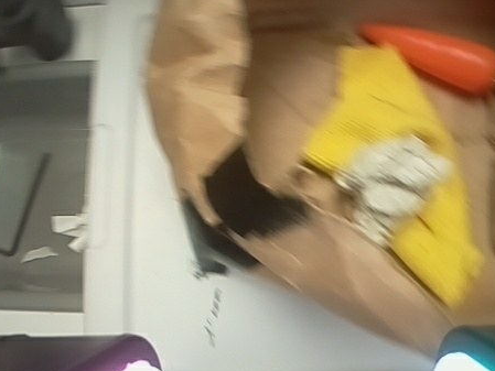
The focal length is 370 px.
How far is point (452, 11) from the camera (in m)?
0.238
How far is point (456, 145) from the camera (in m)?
0.260
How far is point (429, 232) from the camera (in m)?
0.222
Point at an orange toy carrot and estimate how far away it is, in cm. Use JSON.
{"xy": [469, 66], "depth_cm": 23.6}
